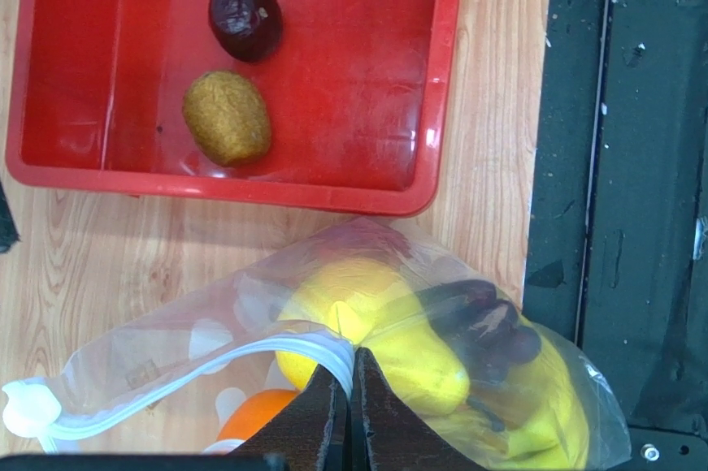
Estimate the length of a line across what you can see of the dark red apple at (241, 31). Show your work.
Physical span ≈ 4.7 cm
Opposite edges: (213, 31), (282, 31)
Span in the image = 282 - 213 = 69 px
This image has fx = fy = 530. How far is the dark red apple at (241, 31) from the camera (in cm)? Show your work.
Depth = focal length · physical span / span in the image = 530 · 4.7 / 69 = 36.1 cm
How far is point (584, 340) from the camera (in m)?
0.350
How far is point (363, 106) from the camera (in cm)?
37.8
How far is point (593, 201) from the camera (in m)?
0.351
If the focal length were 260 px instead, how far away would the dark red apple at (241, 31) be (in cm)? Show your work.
Depth = focal length · physical span / span in the image = 260 · 4.7 / 69 = 17.7 cm
